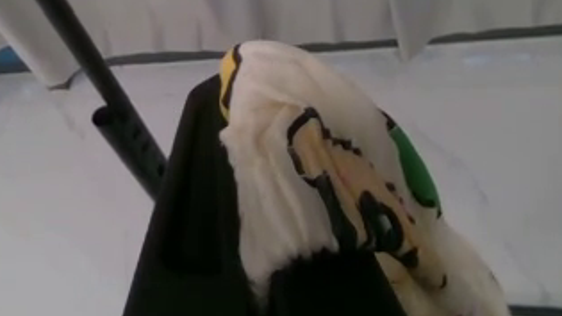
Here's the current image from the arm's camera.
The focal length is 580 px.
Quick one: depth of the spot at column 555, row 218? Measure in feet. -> Approximately 3.9ft
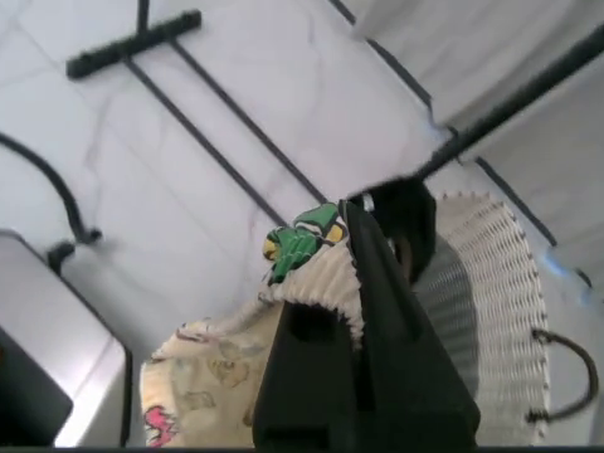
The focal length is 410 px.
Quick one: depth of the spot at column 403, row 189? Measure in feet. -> Approximately 1.8ft
